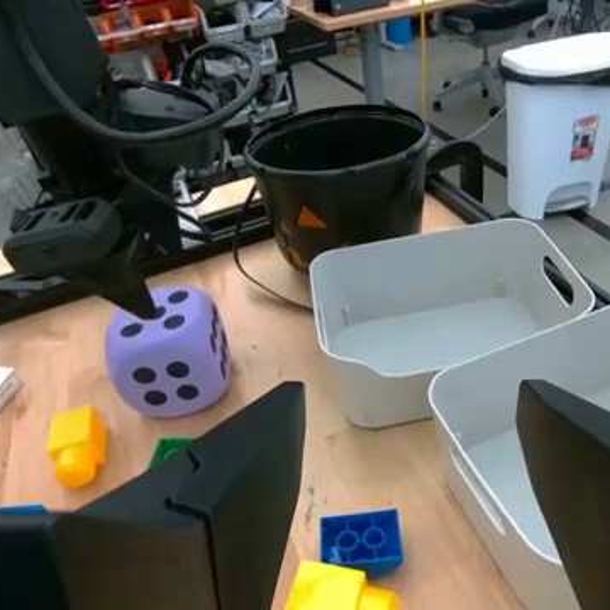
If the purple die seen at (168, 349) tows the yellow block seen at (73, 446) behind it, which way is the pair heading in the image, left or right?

right

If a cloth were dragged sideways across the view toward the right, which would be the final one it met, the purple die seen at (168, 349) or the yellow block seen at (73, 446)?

the purple die

